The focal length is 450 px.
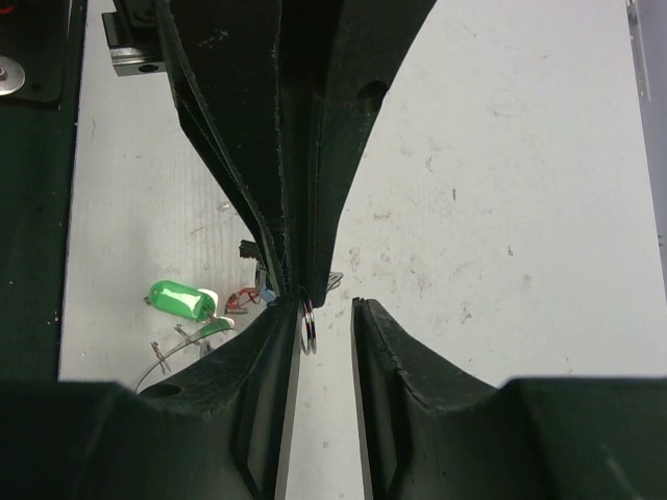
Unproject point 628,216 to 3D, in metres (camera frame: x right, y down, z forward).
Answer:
(0.394, -0.045, 0.598)

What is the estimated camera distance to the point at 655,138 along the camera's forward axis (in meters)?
0.664

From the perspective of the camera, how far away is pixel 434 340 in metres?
0.432

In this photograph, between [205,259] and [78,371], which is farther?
[205,259]

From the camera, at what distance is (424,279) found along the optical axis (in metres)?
0.440

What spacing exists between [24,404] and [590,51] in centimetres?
75.3

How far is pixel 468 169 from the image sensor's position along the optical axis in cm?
48.6

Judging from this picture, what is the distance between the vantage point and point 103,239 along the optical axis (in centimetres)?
32.4

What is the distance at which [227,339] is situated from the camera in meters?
0.350

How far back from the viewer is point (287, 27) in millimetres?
93

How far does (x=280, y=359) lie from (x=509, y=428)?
0.277 feet

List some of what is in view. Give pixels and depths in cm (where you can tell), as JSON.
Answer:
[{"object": "thin wire keyring", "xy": [164, 359]}, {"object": "green tag", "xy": [179, 300], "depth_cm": 33.0}, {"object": "red tag", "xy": [239, 303], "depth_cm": 35.7}]

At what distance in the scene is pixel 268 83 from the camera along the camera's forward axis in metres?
0.093

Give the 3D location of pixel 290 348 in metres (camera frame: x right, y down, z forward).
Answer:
(-0.013, 0.029, 0.135)

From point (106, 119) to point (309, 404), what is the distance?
0.894 feet

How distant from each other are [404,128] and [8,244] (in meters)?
0.350

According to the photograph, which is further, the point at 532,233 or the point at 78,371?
the point at 532,233

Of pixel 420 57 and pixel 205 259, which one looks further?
pixel 420 57
